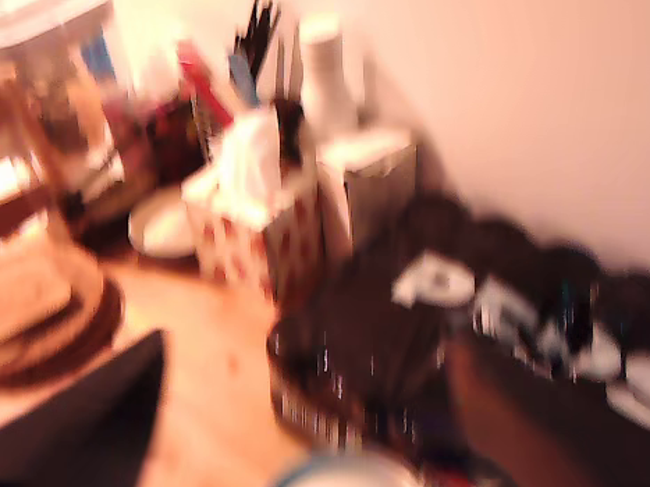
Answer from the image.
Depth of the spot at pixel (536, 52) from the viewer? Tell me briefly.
Approximately 51.8 cm.
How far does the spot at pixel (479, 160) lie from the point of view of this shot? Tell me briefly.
I'd say 62.0 cm.
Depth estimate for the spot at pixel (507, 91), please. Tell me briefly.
It's about 55.6 cm away.
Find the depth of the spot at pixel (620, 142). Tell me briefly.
It's about 51.7 cm away.
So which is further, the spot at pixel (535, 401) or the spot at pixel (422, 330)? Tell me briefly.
I think the spot at pixel (422, 330).
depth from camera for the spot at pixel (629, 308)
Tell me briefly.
The depth is 49.9 cm.
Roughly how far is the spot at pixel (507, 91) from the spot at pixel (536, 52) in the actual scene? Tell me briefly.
About 4.6 cm, straight-line.
